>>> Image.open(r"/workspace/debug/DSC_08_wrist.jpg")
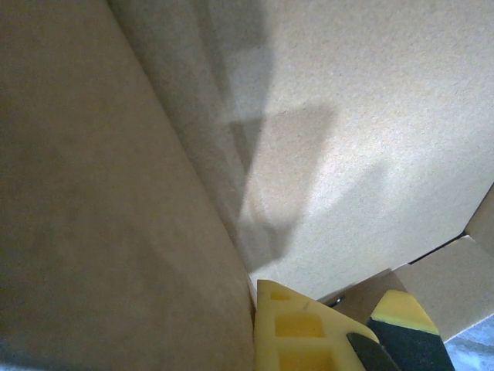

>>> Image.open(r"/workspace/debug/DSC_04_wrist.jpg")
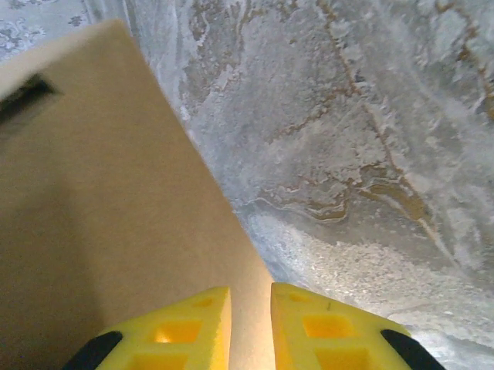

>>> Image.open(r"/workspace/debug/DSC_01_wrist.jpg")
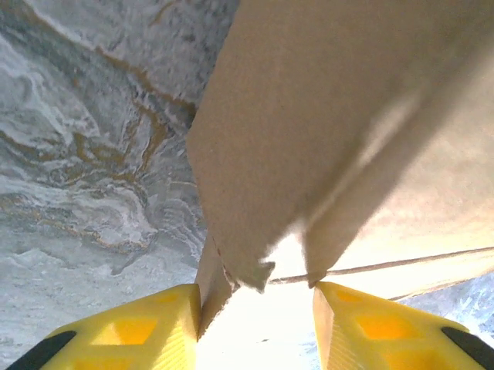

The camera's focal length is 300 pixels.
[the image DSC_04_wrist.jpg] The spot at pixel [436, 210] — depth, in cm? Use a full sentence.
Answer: The spot at pixel [436, 210] has a depth from the camera of 10.8 centimeters.
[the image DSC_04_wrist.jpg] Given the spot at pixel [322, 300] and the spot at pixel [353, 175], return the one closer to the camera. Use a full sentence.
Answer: In the depth comparison of the spot at pixel [322, 300] and the spot at pixel [353, 175], the closer one is the spot at pixel [322, 300].
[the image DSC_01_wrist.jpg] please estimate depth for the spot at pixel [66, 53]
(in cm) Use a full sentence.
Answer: The distance from the camera to the spot at pixel [66, 53] is 7.2 centimeters.
